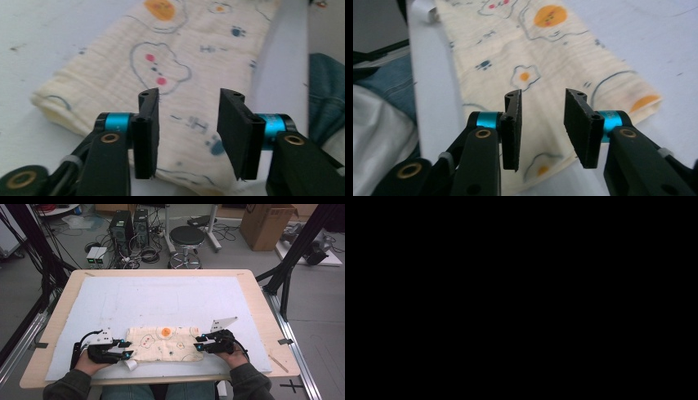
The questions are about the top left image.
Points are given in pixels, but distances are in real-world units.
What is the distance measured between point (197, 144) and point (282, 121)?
0.076 meters

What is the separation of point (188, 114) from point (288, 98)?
95mm

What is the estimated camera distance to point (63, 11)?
23.2 cm

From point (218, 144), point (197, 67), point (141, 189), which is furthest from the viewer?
point (197, 67)

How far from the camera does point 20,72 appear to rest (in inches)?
6.71

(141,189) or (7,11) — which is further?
(7,11)

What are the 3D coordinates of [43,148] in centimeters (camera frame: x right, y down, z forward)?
(-8.7, 3.4, 13.4)

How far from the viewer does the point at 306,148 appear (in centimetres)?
6.5

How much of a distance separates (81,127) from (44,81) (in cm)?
6.6

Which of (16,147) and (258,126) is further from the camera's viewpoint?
(16,147)

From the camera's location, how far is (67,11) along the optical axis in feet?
0.760

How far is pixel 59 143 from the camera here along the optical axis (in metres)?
0.137

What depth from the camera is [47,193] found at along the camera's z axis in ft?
0.172

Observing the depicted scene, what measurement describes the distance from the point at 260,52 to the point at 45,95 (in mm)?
209

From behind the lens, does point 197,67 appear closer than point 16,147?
No

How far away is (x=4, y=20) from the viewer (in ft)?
0.690

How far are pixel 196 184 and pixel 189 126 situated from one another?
0.142 ft

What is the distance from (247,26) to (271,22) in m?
0.038

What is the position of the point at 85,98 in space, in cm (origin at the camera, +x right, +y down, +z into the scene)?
(-6.4, 0.1, 14.8)

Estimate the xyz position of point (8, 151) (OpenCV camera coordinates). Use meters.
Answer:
(-0.108, 0.035, 0.130)

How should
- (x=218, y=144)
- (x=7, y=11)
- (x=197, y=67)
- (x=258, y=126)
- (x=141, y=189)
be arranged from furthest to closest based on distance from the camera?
(x=7, y=11) → (x=197, y=67) → (x=218, y=144) → (x=141, y=189) → (x=258, y=126)

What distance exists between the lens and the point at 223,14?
0.259 metres

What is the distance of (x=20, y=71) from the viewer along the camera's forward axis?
0.563 ft
